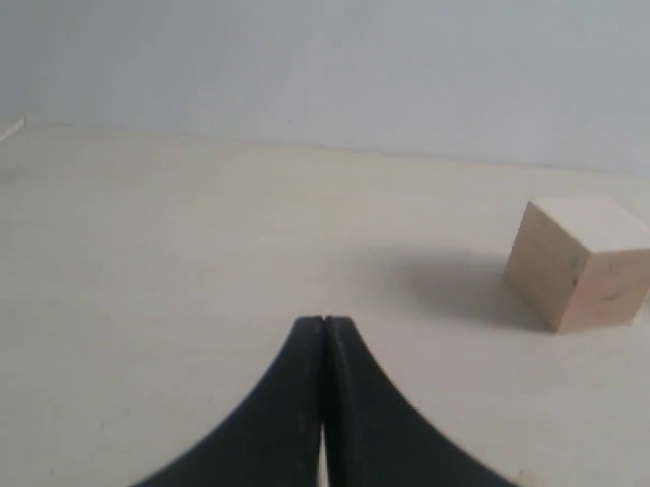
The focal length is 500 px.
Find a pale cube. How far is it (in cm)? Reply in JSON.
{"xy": [581, 263], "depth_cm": 38.1}
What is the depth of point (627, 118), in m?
0.668
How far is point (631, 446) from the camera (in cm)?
32.8
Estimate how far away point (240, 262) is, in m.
0.454
